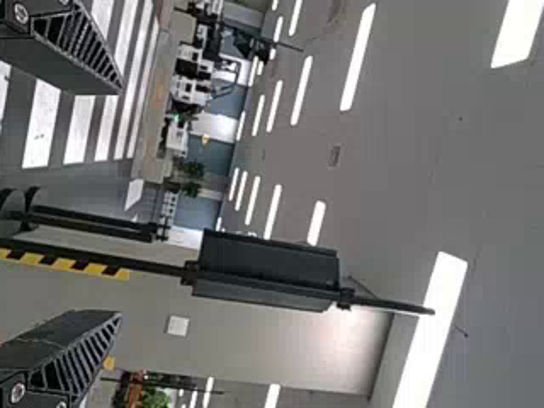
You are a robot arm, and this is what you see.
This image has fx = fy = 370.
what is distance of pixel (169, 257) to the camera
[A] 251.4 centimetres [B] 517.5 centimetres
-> [A] 251.4 centimetres
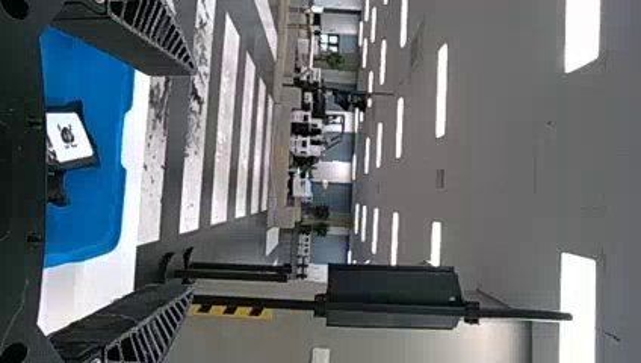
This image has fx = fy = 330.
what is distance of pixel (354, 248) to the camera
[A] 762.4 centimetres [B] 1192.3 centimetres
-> [B] 1192.3 centimetres
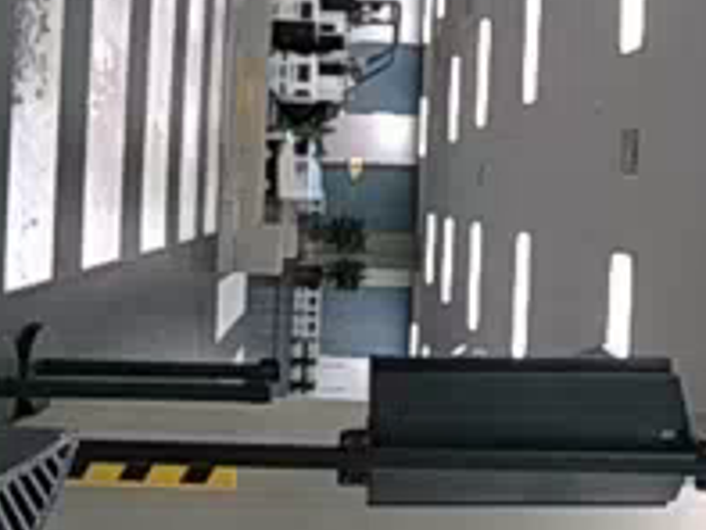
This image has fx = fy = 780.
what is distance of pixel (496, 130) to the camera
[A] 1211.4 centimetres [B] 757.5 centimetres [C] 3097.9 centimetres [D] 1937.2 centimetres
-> [B] 757.5 centimetres
